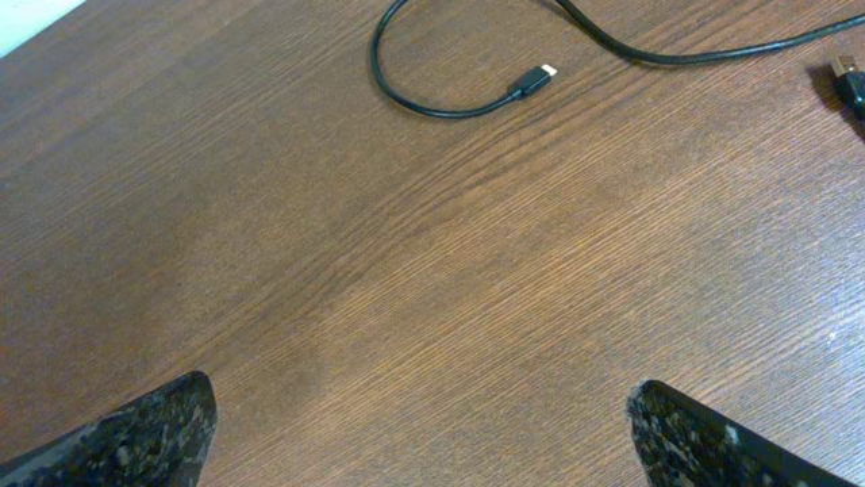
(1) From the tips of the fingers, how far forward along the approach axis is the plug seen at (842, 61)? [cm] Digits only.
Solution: 21.6
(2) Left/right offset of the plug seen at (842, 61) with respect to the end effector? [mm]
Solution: right 248
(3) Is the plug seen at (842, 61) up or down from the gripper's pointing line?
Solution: up
